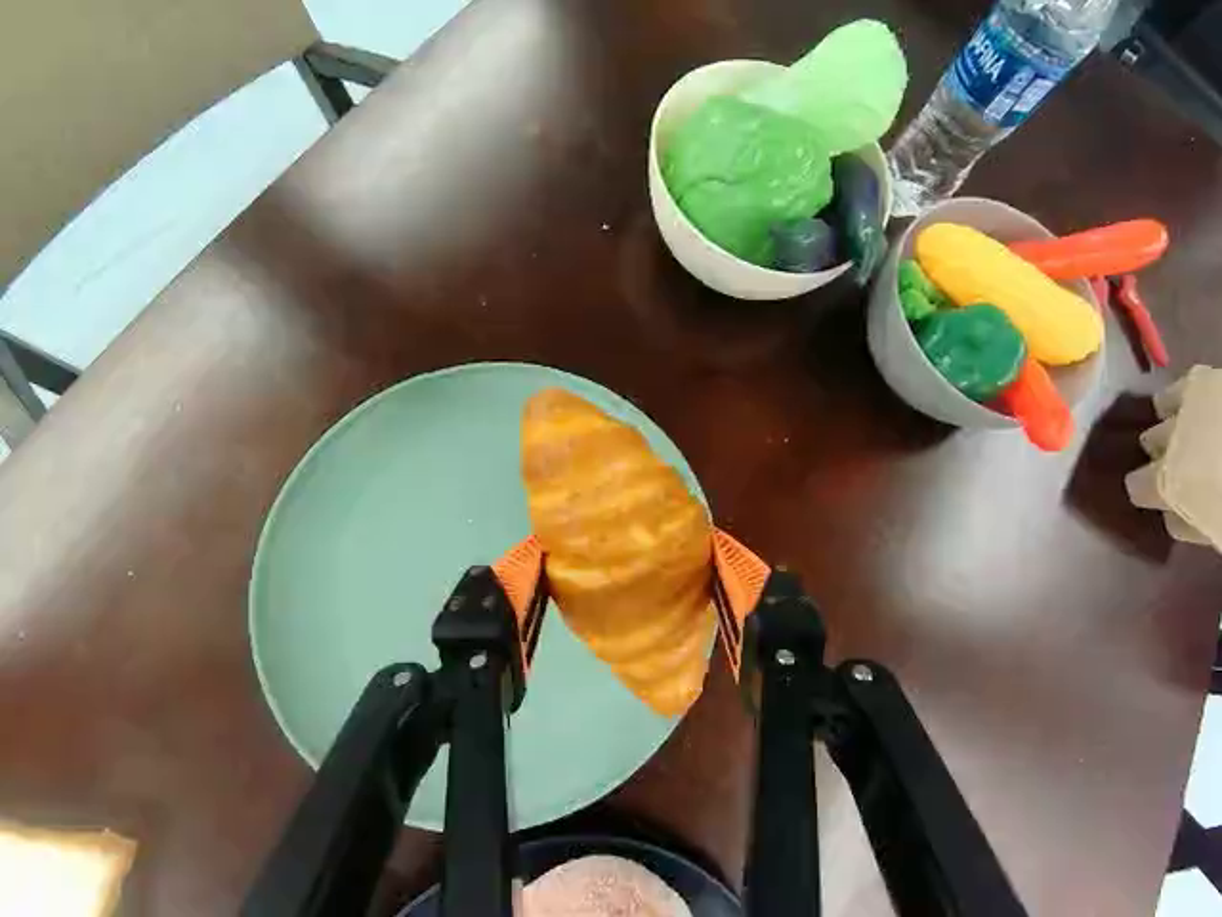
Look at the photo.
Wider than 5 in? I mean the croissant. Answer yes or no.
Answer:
no
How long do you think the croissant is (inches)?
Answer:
Somewhere around 5.1 in.
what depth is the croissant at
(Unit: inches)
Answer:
Close to 6.2 in.
